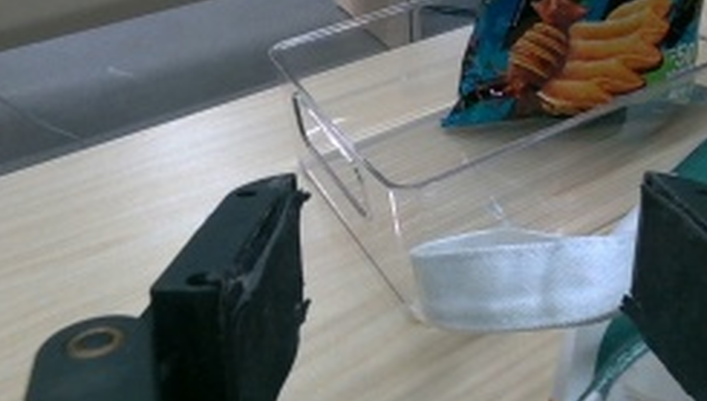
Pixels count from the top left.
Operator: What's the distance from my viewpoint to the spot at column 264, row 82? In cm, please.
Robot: Looks like 184.3 cm.
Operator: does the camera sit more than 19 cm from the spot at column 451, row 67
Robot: Yes
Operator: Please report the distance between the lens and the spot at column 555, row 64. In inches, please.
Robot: Estimated at 12.8 in.
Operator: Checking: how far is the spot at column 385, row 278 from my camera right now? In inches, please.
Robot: Somewhere near 11.8 in.
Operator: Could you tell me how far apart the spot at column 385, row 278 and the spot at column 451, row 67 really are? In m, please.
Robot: They're about 0.205 m apart.
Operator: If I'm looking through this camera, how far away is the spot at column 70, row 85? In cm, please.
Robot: Close to 196.6 cm.
